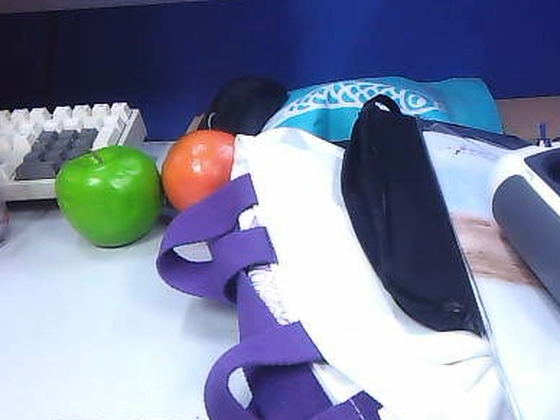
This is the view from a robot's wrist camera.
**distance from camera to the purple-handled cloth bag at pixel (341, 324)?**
0.340 meters

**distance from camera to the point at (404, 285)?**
0.356 meters

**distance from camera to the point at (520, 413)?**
0.281 meters

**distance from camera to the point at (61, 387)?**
0.386 meters

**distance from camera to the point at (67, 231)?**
0.567 meters

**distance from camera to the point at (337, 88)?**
0.611 meters

